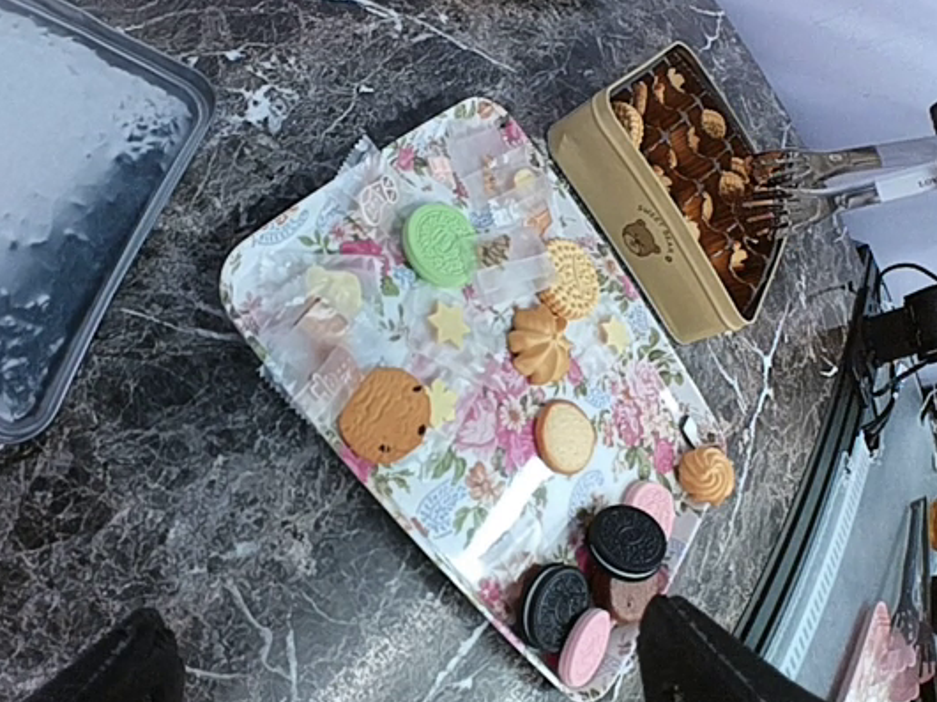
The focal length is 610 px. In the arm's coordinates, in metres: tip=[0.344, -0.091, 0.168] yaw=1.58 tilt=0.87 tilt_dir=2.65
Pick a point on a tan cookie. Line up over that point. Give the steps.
Tan cookie: at (384, 419)
Going straight down, the gripper lands at: (219, 567)
Gap right in the picture: about 0.069 m
Gap up in the picture: about 0.064 m
Picture right, in the arm's axes = (cos(yaw), sin(yaw)) = (cos(1.58), sin(1.58)) = (-0.009, 1.000)
Picture up, in the arm's axes = (-sin(yaw), cos(yaw)) = (-1.000, -0.009)
Move = gap right * picture right + gap up * picture up = 0.069 * (-0.009, 1.000) + 0.064 * (-1.000, -0.009) = (-0.065, 0.068) m
Target = tip + move = (0.344, -0.091) + (-0.065, 0.068) = (0.279, -0.023) m
Length of the move = sqrt((-0.065)^2 + 0.068^2) = 0.094 m
Lined up before the move (within 0.02 m)? 0.094 >= 0.02, so no
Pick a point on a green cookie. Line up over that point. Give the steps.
Green cookie: at (439, 237)
Going straight down, the gripper lands at: (219, 567)
Gap right in the picture: about 0.097 m
Gap up in the picture: about 0.155 m
Picture right, in the arm's axes = (cos(yaw), sin(yaw)) = (cos(1.58), sin(1.58)) = (-0.009, 1.000)
Picture up, in the arm's axes = (-sin(yaw), cos(yaw)) = (-1.000, -0.009)
Move = gap right * picture right + gap up * picture up = 0.097 * (-0.009, 1.000) + 0.155 * (-1.000, -0.009) = (-0.156, 0.096) m
Target = tip + move = (0.344, -0.091) + (-0.156, 0.096) = (0.188, 0.005) m
Length of the move = sqrt((-0.156)^2 + 0.096^2) = 0.183 m
Lined up before the move (within 0.02 m)? 0.183 >= 0.02, so no
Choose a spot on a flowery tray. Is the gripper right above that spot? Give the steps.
Flowery tray: at (474, 495)
Going straight down, the gripper lands at: (219, 567)
Gap right in the picture: about 0.120 m
Gap up in the picture: about 0.031 m
Picture right, in the arm's axes = (cos(yaw), sin(yaw)) = (cos(1.58), sin(1.58)) = (-0.009, 1.000)
Picture up, in the arm's axes = (-sin(yaw), cos(yaw)) = (-1.000, -0.009)
Move = gap right * picture right + gap up * picture up = 0.120 * (-0.009, 1.000) + 0.031 * (-1.000, -0.009) = (-0.032, 0.120) m
Target = tip + move = (0.344, -0.091) + (-0.032, 0.120) = (0.312, 0.029) m
Length of the move = sqrt((-0.032)^2 + 0.120^2) = 0.124 m
Lined up (within 0.02 m)? 0.124 >= 0.02, so no
